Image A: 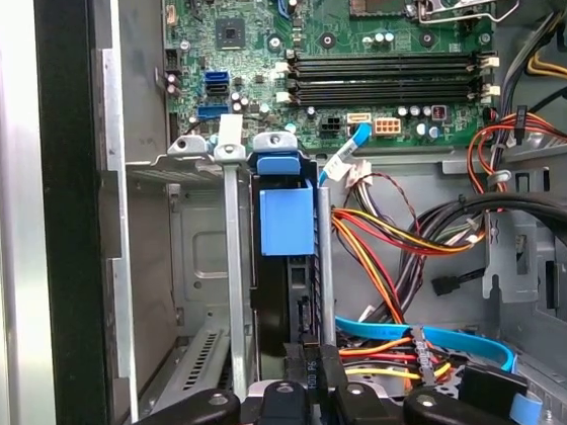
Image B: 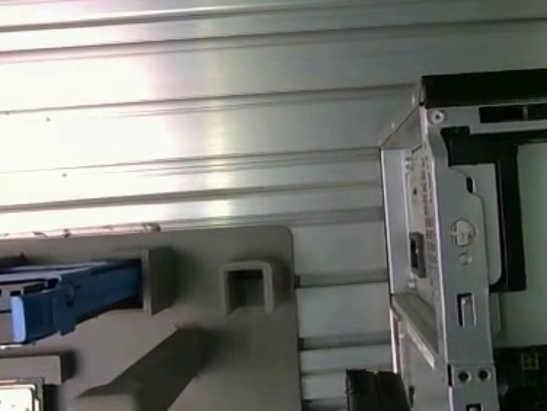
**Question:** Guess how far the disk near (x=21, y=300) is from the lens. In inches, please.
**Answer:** Roughly 8.6 inches

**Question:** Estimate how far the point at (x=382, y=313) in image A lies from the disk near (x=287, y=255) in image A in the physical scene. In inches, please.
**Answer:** Roughly 4.4 inches

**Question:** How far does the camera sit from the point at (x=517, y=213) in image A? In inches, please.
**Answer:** Roughly 10.3 inches

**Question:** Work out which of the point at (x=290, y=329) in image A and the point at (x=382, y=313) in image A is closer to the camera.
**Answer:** The point at (x=290, y=329) in image A

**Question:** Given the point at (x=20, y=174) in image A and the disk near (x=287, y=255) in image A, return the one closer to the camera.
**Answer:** The disk near (x=287, y=255) in image A

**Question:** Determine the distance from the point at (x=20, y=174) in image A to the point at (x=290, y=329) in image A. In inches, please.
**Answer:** Roughly 10.6 inches

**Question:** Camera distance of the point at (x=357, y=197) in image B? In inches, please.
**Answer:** Roughly 14.7 inches

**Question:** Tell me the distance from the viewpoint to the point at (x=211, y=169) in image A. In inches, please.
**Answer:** Roughly 8.3 inches

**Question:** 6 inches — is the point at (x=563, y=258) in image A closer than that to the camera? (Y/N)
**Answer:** N

